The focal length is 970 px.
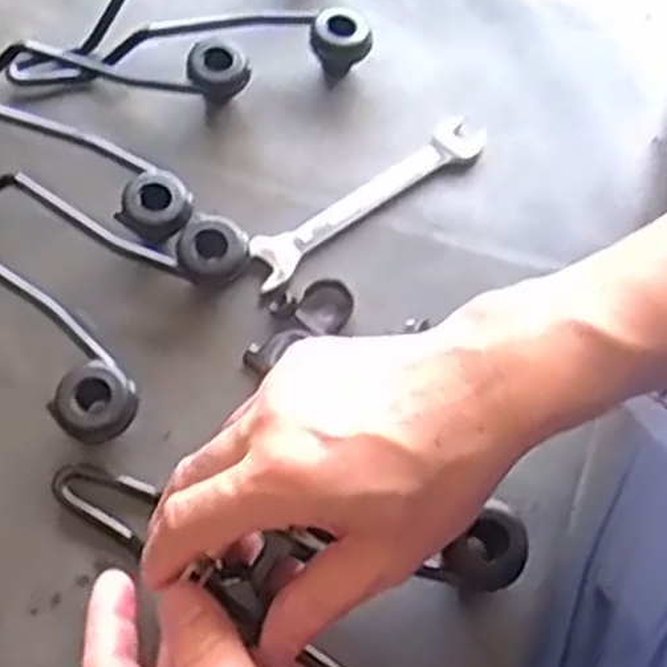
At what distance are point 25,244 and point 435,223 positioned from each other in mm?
210

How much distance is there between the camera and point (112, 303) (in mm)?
484

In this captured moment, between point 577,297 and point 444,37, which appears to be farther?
point 444,37

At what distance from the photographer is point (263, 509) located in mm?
334

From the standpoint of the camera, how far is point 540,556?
426 mm

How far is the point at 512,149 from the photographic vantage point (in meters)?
0.507

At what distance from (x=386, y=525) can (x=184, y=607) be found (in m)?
0.078

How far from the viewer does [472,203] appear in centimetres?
49.5

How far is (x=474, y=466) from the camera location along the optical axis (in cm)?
33.8

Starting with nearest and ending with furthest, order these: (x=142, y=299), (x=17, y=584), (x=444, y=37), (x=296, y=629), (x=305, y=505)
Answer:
(x=305, y=505) < (x=296, y=629) < (x=17, y=584) < (x=142, y=299) < (x=444, y=37)

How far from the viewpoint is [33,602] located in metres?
0.430

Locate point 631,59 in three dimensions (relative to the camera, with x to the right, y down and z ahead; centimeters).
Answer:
(16.7, -15.3, 52.3)

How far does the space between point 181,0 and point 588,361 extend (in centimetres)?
35.2

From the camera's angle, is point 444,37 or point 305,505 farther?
point 444,37

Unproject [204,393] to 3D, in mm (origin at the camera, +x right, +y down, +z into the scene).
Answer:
(-60, 27, 467)

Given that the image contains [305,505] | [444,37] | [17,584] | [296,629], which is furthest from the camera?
[444,37]

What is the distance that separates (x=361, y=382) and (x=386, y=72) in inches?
9.74

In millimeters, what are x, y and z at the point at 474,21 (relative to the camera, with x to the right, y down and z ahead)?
(80, -176, 530)

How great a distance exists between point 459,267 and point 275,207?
0.099 metres

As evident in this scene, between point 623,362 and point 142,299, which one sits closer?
point 623,362

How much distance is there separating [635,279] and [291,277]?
18.3 centimetres

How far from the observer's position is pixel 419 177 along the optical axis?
497 millimetres

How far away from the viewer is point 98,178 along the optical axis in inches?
20.13
